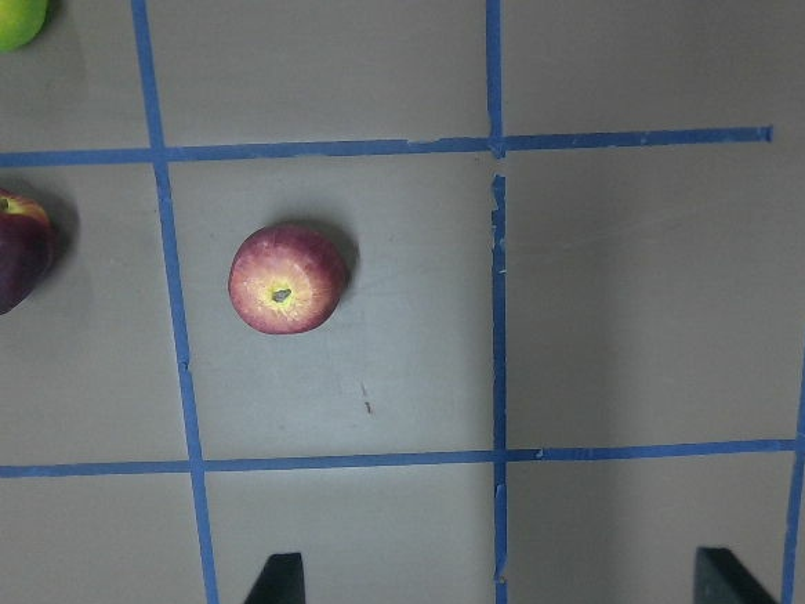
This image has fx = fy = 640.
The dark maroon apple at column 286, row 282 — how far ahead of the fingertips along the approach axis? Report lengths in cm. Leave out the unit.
25.7
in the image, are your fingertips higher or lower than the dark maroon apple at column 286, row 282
lower
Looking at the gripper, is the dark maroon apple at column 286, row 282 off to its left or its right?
left
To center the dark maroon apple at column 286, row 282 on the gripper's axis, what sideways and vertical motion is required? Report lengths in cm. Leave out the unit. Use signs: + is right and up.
-11.6, 6.2
